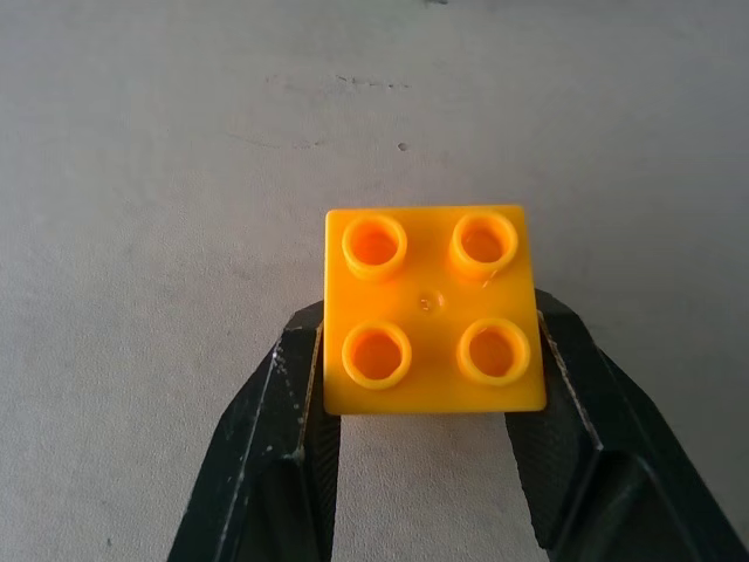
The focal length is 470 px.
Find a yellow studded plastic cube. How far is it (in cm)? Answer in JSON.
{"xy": [430, 328], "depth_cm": 7.3}
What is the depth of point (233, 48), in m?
0.142
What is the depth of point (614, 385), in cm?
6.4
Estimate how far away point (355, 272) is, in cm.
7.5
